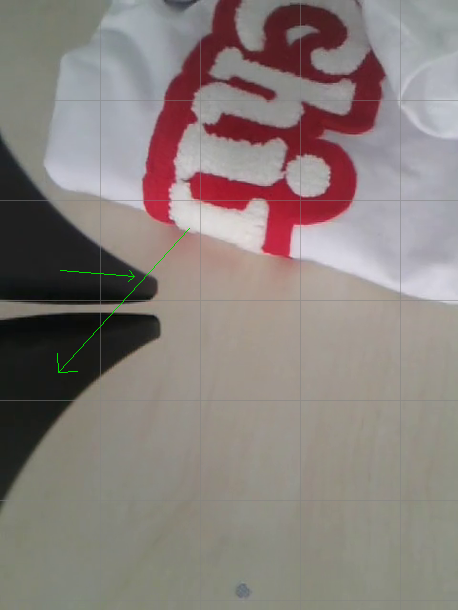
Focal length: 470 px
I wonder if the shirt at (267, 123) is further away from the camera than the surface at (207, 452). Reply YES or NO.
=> YES
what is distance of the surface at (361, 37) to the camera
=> approx. 242mm
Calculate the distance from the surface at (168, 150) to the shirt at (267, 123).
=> approx. 47mm
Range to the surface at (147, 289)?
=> approx. 110mm
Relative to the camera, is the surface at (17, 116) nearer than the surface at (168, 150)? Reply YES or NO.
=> NO
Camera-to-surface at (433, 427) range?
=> approx. 178mm
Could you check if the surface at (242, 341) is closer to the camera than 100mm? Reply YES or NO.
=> NO
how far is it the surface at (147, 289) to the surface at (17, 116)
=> approx. 223mm
